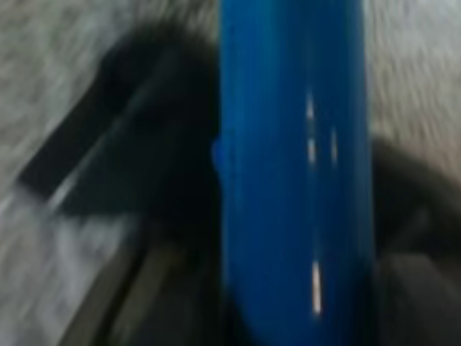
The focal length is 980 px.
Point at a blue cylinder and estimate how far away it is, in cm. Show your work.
Pixel: (293, 152)
Endpoints: (217, 160), (369, 155)
Span in pixels = sqrt((369 - 217)**2 + (160 - 155)**2) = 152 px
Actual span ~ 1.4 cm
Distance from the camera = focal length * actual span / span in pixels = 980 * 1.4 / 152 = 9.0 cm
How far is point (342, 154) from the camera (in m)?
0.089
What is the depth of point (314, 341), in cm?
8.4
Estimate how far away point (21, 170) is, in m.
0.173
